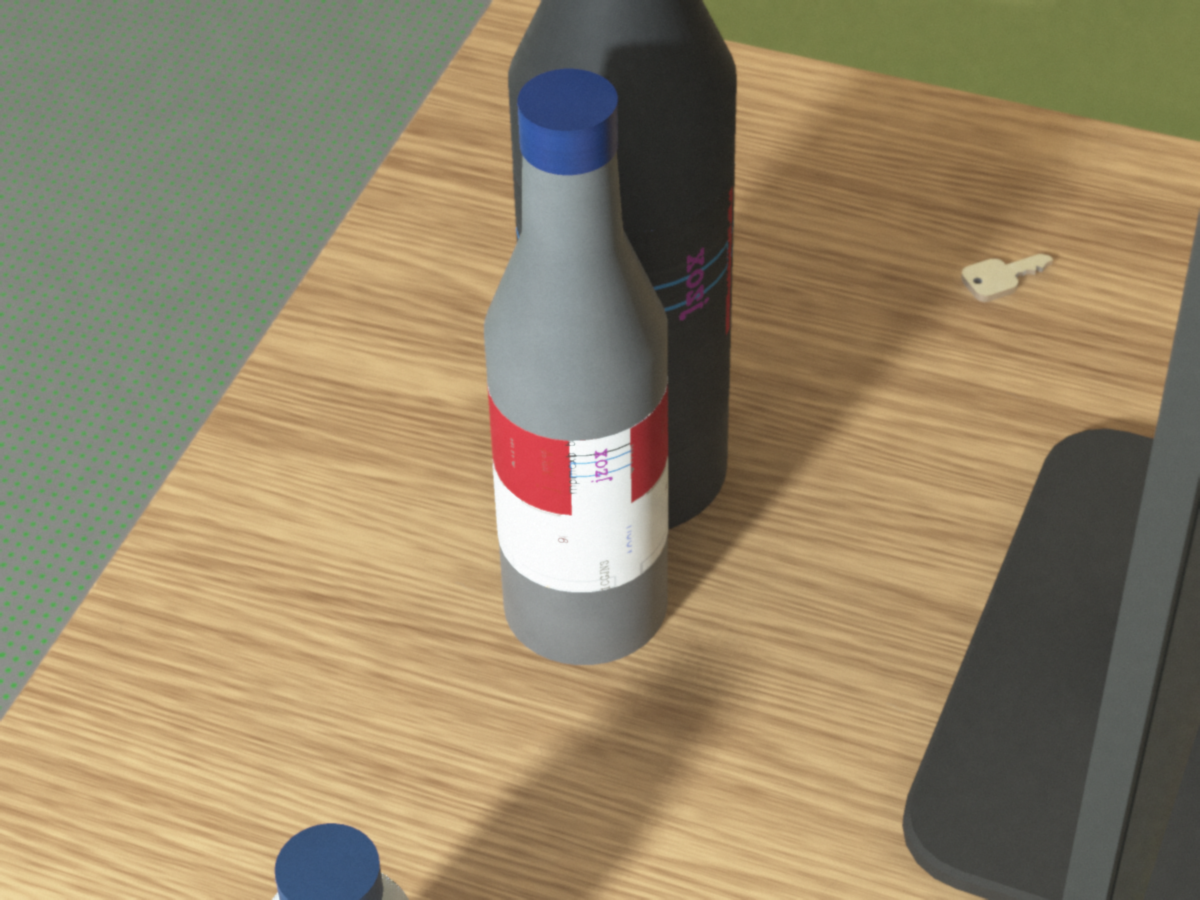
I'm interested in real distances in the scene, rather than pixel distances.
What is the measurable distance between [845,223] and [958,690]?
0.852 feet

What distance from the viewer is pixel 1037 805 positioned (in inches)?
33.27

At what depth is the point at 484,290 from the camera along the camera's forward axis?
3.418ft

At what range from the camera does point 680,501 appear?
940 mm

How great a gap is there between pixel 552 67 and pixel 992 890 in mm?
303

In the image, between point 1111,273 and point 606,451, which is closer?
point 606,451

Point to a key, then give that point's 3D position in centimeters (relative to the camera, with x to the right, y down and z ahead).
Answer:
(1000, 276), at (16.4, -7.1, 103.6)

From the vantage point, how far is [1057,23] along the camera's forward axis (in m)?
1.327

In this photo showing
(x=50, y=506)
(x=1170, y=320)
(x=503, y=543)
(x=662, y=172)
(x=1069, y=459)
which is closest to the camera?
(x=662, y=172)

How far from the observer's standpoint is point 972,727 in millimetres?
868

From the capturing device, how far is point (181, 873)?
845mm

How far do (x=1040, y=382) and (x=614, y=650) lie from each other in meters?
0.218

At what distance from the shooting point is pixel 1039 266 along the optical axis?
1.041m

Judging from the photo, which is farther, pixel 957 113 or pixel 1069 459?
pixel 957 113

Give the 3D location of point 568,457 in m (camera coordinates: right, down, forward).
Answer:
(-0.010, 0.002, 0.826)

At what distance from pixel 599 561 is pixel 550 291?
0.379 feet

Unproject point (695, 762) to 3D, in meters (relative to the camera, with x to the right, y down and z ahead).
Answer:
(0.033, 0.108, 0.873)

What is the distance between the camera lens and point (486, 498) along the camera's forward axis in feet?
3.152
